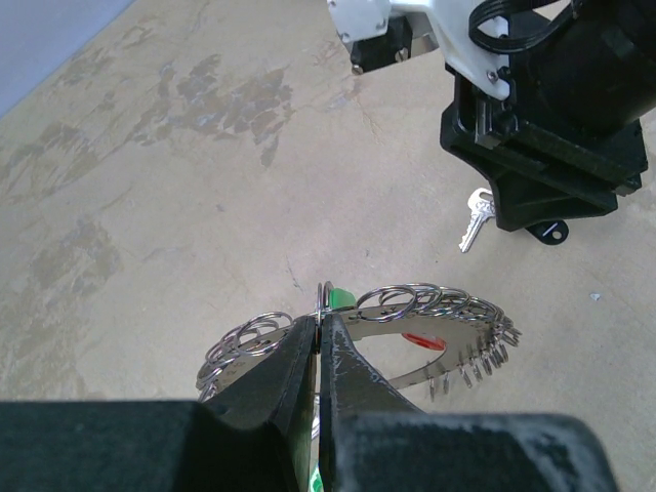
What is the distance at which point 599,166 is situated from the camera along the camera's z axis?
0.189m

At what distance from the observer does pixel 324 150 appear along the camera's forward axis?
376mm

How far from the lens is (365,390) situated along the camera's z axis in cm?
8.3

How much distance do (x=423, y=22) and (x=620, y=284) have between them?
0.691ft

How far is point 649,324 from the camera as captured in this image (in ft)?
0.838

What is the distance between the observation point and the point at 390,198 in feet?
1.113

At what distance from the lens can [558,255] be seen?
28.7 centimetres

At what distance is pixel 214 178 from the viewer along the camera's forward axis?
394 millimetres

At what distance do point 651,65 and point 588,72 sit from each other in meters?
0.020

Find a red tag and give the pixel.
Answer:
(421, 341)

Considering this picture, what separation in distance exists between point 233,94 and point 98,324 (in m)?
0.243

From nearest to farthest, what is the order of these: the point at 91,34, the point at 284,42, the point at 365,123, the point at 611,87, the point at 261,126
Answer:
the point at 611,87 < the point at 365,123 < the point at 261,126 < the point at 284,42 < the point at 91,34

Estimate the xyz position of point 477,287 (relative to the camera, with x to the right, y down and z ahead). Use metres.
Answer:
(0.100, 0.028, 0.292)

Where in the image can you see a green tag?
[342, 297]

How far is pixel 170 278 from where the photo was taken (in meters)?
0.360

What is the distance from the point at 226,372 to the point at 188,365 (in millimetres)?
180

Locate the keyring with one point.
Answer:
[468,339]

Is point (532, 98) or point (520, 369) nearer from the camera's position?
point (532, 98)

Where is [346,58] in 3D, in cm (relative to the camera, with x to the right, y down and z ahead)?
(1.8, -17.7, 41.7)

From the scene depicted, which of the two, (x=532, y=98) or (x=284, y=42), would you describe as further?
(x=284, y=42)
